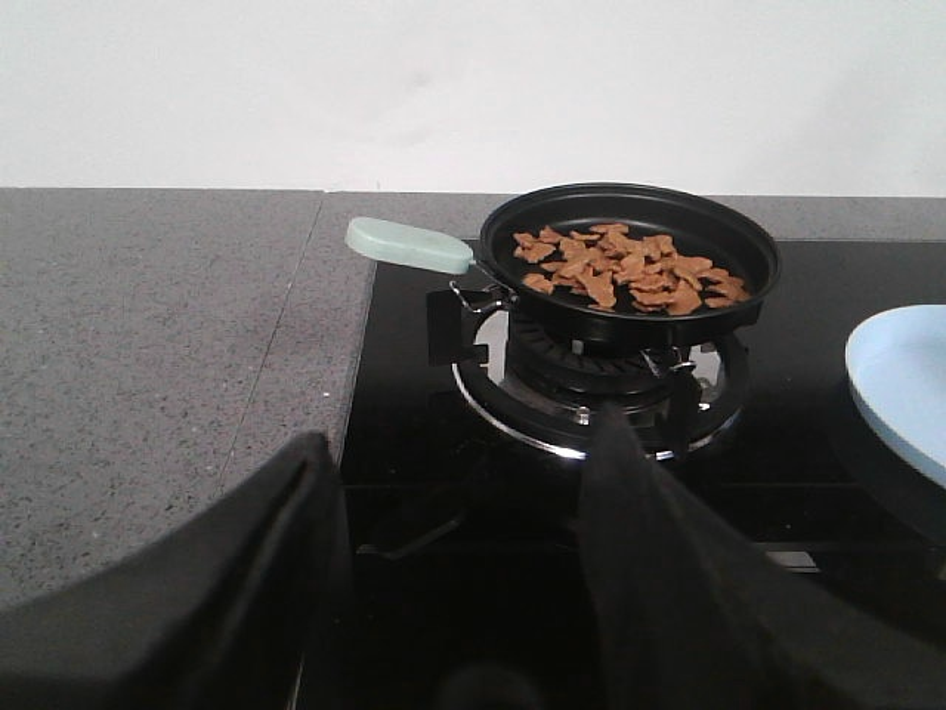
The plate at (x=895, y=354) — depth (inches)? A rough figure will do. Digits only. 18
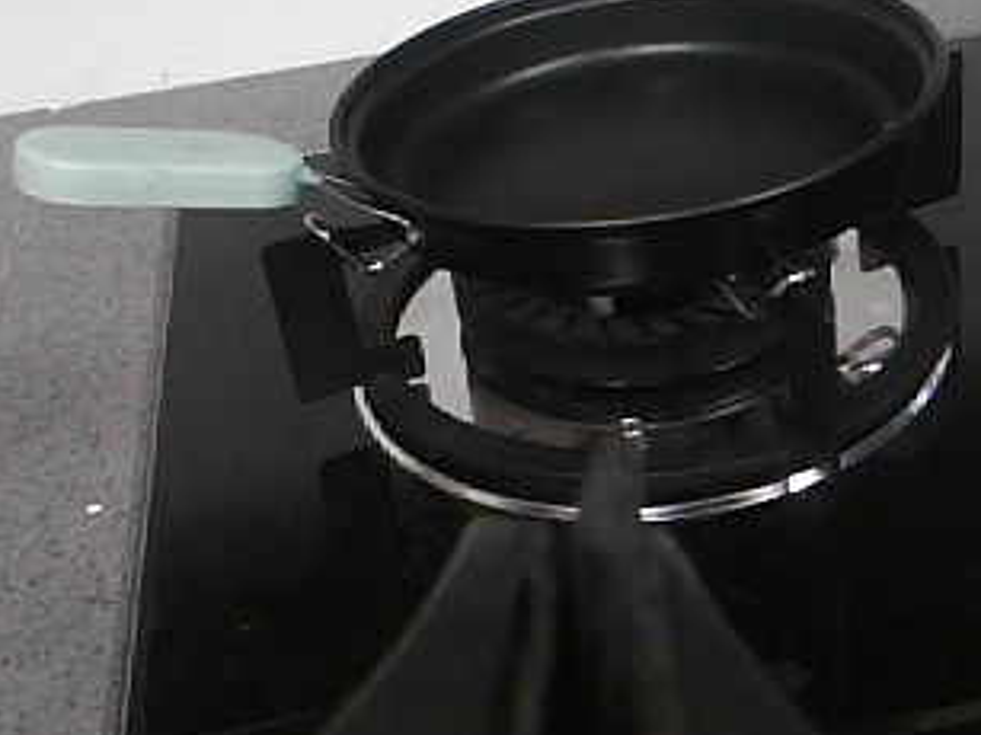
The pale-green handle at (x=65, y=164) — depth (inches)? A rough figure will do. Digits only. 14
